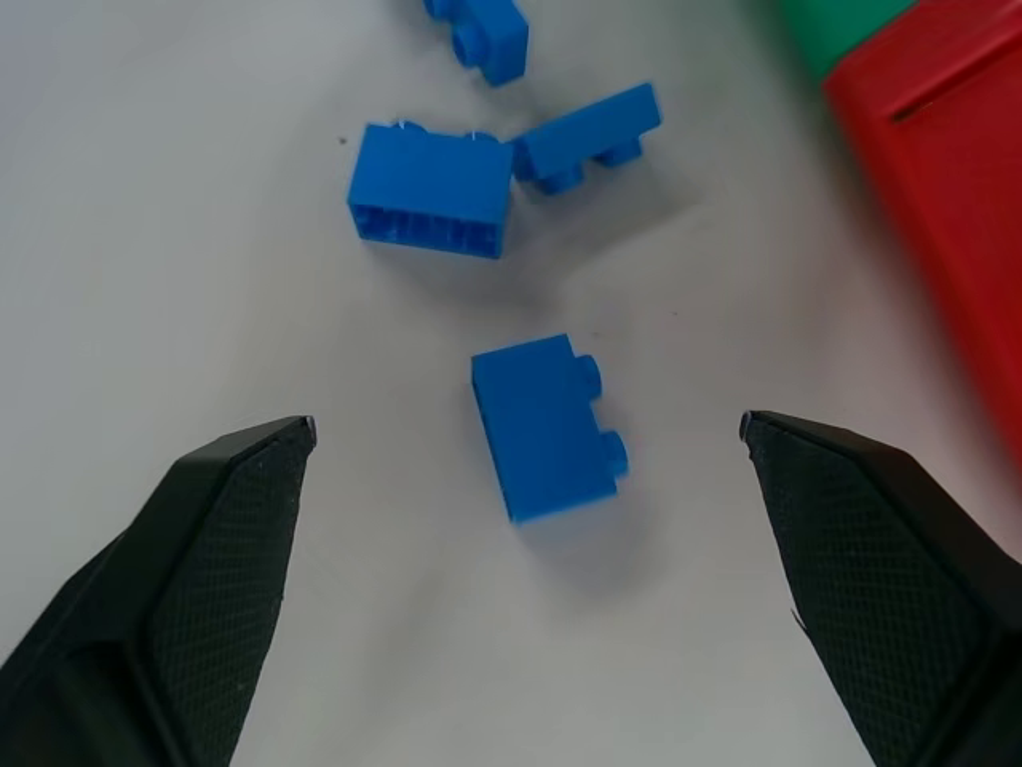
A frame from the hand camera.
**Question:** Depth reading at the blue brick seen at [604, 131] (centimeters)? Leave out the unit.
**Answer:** 14.2

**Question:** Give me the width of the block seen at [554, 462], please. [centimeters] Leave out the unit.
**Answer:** 2.1

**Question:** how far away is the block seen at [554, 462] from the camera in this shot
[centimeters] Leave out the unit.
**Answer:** 11.9

